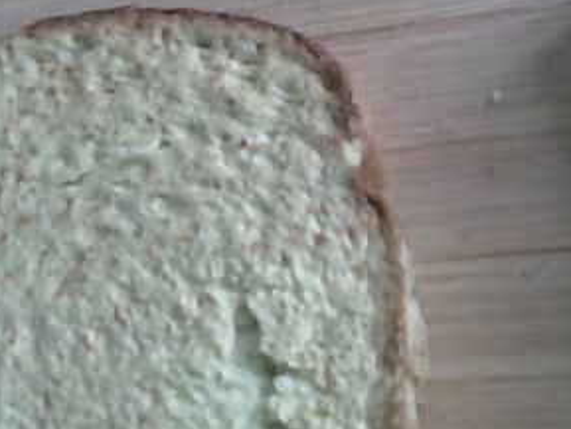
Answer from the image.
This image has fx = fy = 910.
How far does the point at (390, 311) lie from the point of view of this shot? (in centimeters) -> around 16.0cm
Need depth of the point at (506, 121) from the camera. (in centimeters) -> around 17.6cm
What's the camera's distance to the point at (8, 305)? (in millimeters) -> around 176mm
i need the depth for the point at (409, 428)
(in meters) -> around 0.160m
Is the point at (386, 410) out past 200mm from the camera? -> nope
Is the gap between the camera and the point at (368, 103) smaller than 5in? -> nope
